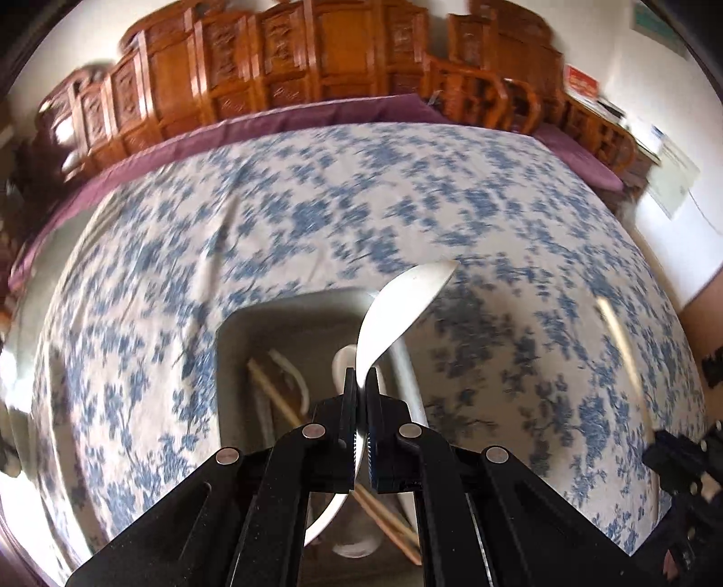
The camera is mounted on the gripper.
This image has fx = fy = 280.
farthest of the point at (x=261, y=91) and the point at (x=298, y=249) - The point at (x=261, y=91)
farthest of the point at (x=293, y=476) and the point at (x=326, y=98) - The point at (x=326, y=98)
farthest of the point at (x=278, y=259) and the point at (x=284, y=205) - The point at (x=284, y=205)
